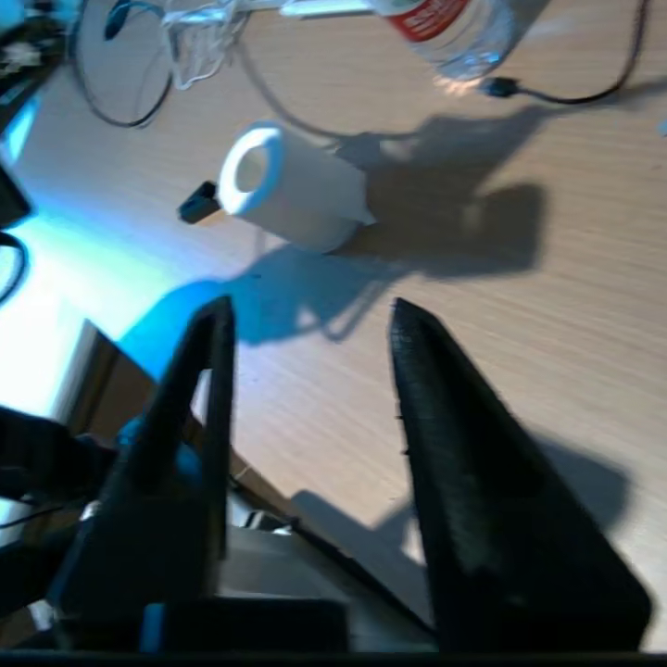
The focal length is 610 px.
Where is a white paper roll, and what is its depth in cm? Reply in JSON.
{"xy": [287, 188], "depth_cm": 44.6}
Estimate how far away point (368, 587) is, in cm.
47.7
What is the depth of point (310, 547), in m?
0.53
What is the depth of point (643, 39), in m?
0.38
